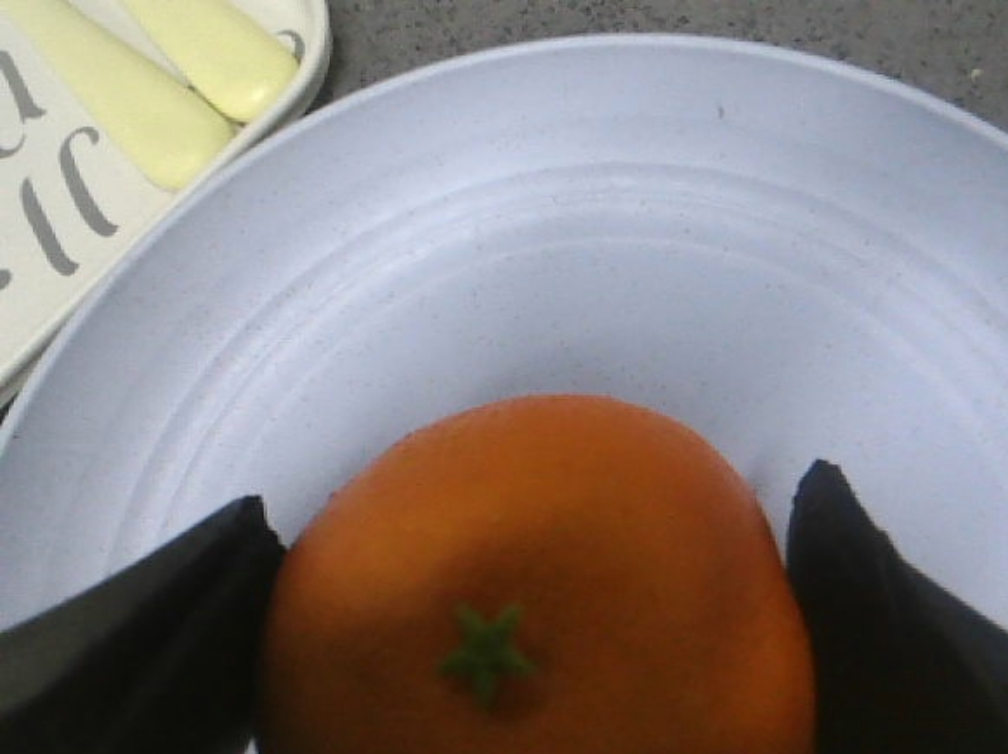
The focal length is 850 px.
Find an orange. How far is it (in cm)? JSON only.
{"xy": [573, 527], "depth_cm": 9.4}
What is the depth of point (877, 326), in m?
0.17
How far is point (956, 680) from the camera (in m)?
0.08
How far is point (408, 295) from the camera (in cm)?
17.9
